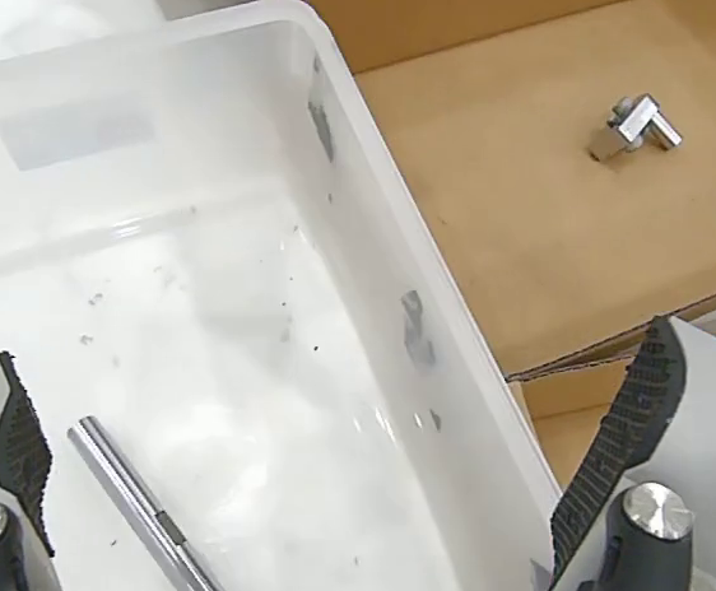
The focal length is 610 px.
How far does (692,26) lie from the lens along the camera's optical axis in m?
0.407

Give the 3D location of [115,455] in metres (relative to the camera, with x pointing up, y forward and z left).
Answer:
(-0.070, 0.252, 0.108)

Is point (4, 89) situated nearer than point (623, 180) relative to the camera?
Yes

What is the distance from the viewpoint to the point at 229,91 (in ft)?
0.887

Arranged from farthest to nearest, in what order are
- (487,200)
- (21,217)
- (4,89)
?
(487,200), (21,217), (4,89)

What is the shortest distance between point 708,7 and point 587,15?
86mm

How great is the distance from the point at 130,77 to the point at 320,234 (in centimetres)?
10.8

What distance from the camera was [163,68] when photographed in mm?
250

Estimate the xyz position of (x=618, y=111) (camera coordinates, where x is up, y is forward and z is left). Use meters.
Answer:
(0.097, 0.343, -0.135)

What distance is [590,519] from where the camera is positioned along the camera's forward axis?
9.3cm

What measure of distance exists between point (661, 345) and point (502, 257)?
0.701 feet

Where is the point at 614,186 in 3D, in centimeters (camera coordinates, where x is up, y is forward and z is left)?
(5.6, 34.3, -13.3)

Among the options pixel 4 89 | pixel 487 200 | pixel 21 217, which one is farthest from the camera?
pixel 487 200

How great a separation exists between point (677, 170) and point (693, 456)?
310mm

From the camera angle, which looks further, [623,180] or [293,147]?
[623,180]

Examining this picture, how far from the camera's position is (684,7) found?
1.359ft

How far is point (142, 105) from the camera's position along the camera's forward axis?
0.261 metres

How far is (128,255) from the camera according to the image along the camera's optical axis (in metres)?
0.294

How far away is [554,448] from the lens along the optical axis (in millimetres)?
273

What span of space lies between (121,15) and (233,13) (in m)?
0.162

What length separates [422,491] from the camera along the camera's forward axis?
256 millimetres

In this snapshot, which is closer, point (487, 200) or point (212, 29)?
point (212, 29)

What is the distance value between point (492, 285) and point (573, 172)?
9.0cm
